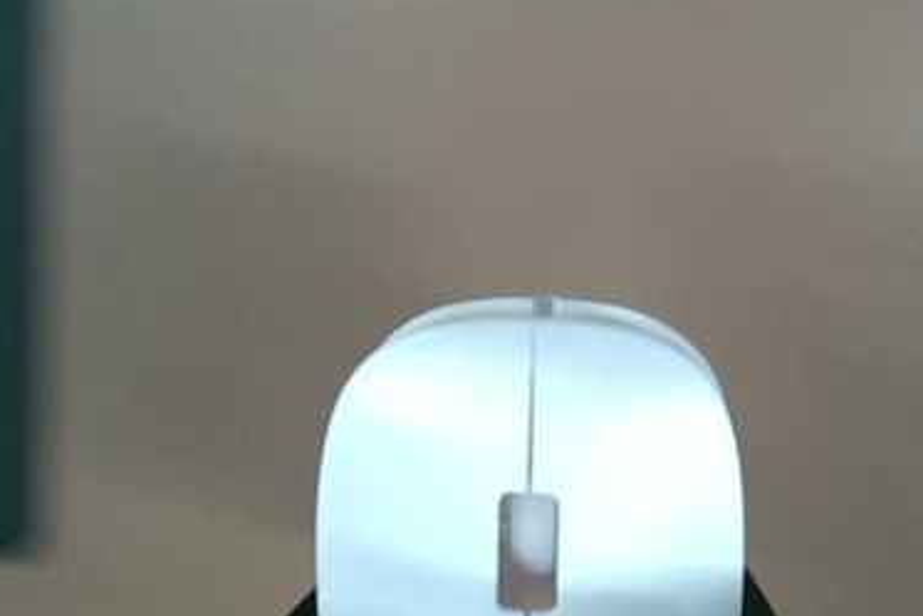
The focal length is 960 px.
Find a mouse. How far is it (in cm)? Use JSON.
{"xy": [533, 503], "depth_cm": 12.2}
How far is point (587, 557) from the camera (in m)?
0.123
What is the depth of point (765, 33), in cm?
27.2
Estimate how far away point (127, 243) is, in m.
0.292
